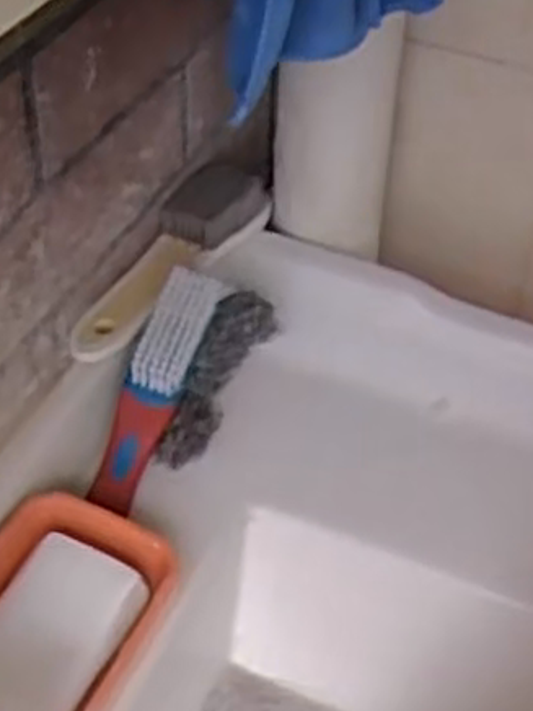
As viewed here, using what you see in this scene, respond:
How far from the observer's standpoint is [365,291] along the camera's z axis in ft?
2.322

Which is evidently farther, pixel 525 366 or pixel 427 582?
pixel 525 366

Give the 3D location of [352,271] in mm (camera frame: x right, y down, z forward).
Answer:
(55, -53, 715)

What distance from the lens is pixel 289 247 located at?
72.9cm

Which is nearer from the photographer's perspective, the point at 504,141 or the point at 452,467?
the point at 452,467

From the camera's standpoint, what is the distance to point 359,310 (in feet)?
2.320

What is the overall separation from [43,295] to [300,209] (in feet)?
0.643

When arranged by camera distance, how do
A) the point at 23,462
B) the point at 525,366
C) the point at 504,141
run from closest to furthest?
the point at 23,462 → the point at 525,366 → the point at 504,141

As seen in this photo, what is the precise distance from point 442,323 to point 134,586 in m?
0.248

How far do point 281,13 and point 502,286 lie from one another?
42.9 cm

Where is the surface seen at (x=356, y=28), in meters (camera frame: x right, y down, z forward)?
(0.043, -0.159, 0.536)

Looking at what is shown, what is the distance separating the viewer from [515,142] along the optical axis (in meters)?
0.750

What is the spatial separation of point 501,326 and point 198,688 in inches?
10.81

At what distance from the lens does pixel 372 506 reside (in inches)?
25.52

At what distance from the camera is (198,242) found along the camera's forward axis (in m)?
0.696

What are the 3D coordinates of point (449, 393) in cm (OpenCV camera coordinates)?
(11.1, 2.3, 68.7)

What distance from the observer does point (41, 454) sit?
0.628 meters

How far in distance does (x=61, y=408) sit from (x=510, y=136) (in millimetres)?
349

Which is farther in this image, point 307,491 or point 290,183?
point 290,183

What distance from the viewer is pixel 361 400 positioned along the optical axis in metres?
0.693

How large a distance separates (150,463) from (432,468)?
16.2 centimetres

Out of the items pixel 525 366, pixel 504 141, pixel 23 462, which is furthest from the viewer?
pixel 504 141

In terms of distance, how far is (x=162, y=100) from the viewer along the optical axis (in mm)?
650
